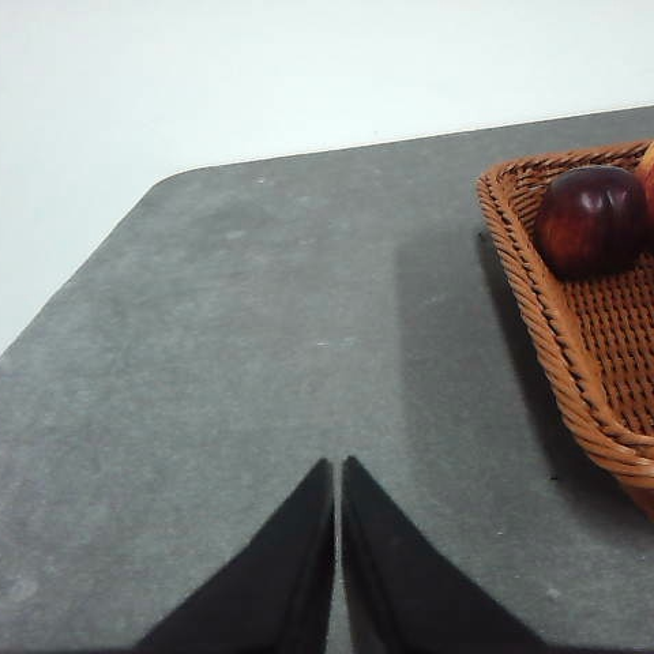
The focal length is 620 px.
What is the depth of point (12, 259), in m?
0.80
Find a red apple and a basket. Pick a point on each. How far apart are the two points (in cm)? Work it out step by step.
Red apple: at (590, 221), depth: about 34.2 cm
Basket: at (626, 348), depth: about 31.3 cm
Offset in the image plane: about 6.9 cm
Depth offset = 34.2 - 31.3 = 2.9 cm
Distance = sqrt(offset in the image plane^2 + depth offset^2) = sqrt(6.9^2 + 2.9^2) = 7.5 cm
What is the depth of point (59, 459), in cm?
32.7
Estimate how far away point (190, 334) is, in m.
0.41
